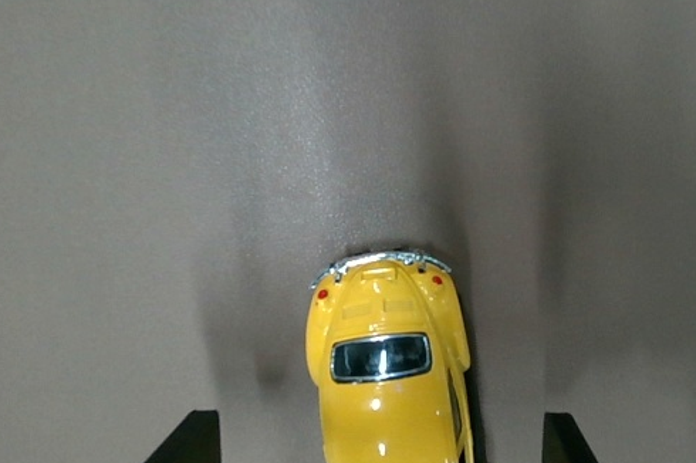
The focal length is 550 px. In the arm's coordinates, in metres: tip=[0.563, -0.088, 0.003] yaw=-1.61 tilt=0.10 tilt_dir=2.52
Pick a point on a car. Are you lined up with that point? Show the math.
Car: at (392, 416)
Going straight down, the gripper lands at: (383, 425)
Offset right in the picture: about 0.006 m
Offset up in the picture: about 0.017 m
Picture right, in the arm's axes = (cos(yaw), sin(yaw)) = (cos(-1.61), sin(-1.61)) = (-0.039, -0.999)
Picture up, in the arm's axes = (-sin(yaw), cos(yaw)) = (0.999, -0.039)
Move = offset right * picture right + offset up * picture up = 0.006 * (-0.039, -0.999) + 0.017 * (0.999, -0.039) = (0.017, -0.007) m
Goal = tip + move = (0.563, -0.088) + (0.017, -0.007) = (0.580, -0.095) m
Distance to move = sqrt(0.017^2 + (-0.007)^2) = 0.018 m
Lined up (within 0.02 m)? 0.018 < 0.02, so yes
